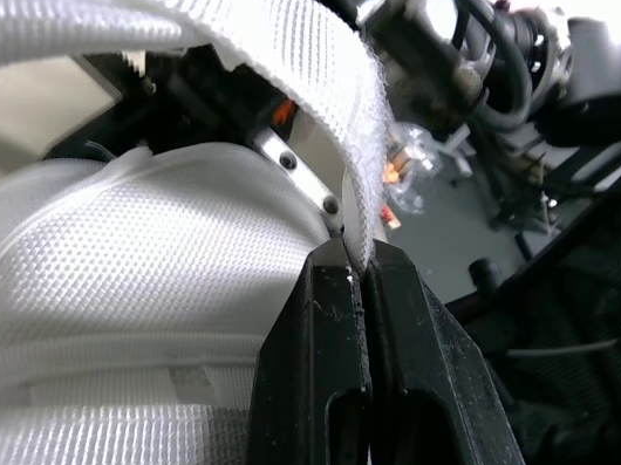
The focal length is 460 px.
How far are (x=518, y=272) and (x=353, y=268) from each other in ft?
1.989

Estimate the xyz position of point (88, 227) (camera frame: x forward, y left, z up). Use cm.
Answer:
(8.4, 4.1, 0.1)

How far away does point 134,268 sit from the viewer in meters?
0.082

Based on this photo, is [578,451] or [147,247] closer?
[147,247]

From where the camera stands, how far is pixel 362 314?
69 mm

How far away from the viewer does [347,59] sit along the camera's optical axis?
0.265 ft

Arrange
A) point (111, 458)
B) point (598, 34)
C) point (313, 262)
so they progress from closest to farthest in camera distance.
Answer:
point (111, 458), point (313, 262), point (598, 34)

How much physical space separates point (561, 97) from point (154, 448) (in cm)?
27.7

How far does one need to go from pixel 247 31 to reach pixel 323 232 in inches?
2.62

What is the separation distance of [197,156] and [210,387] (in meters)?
0.056

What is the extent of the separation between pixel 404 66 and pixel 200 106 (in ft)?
0.185

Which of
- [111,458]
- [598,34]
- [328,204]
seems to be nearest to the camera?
[111,458]

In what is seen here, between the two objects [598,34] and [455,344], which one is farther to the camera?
[598,34]

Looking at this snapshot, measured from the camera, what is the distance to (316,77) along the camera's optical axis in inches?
2.86

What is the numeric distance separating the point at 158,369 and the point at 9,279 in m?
0.028

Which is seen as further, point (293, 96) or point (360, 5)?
point (360, 5)

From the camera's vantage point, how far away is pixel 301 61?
0.236ft

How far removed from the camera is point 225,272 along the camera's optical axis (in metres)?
0.091

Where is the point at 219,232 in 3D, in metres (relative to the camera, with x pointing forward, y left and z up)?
(0.097, 0.019, 0.000)

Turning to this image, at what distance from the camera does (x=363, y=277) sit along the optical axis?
0.080 meters

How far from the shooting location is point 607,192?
0.521 meters

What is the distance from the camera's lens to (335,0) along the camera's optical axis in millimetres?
97

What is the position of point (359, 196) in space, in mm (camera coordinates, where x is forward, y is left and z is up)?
(79, -8, 6)
